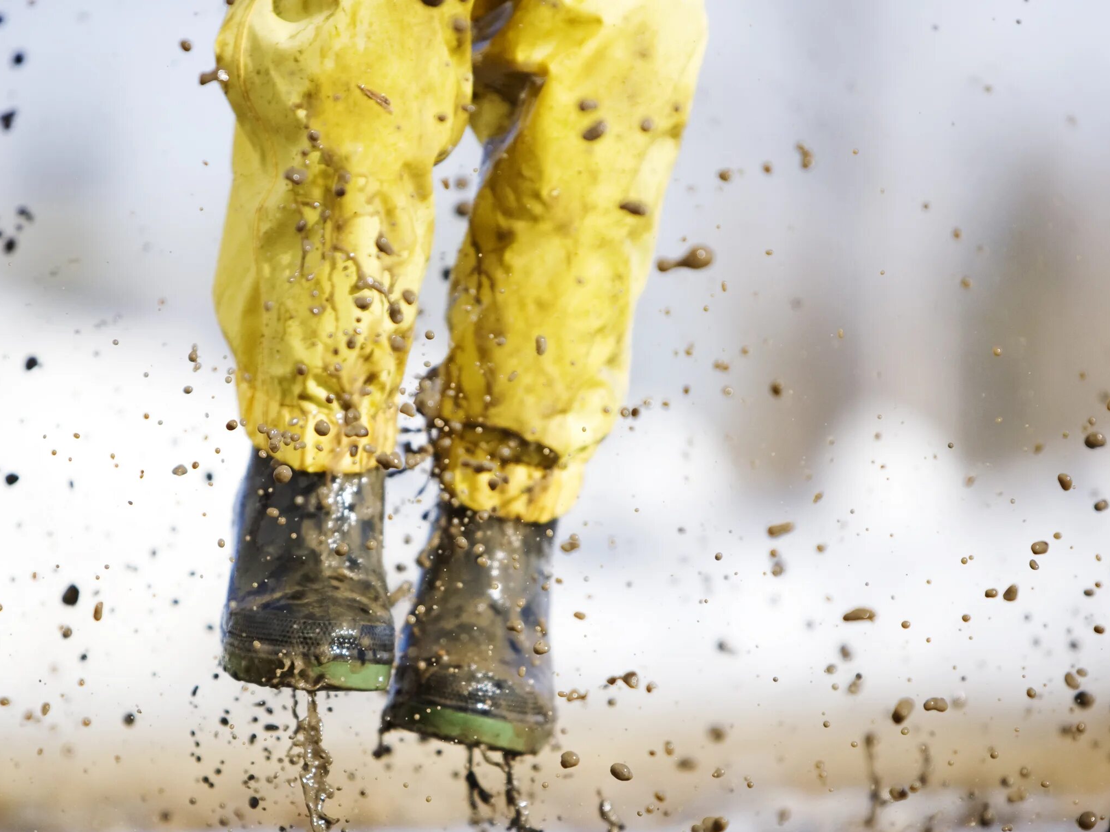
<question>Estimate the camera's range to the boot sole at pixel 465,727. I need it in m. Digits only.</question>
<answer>0.885</answer>
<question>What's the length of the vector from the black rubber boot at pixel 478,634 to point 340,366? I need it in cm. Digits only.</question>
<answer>15.1</answer>
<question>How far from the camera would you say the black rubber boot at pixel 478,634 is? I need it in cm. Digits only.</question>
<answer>91.2</answer>
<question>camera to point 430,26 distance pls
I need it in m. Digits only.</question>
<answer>0.842</answer>
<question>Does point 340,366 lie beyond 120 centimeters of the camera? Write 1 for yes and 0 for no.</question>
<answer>0</answer>
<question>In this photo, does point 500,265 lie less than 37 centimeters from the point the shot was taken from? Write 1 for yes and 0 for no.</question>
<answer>0</answer>
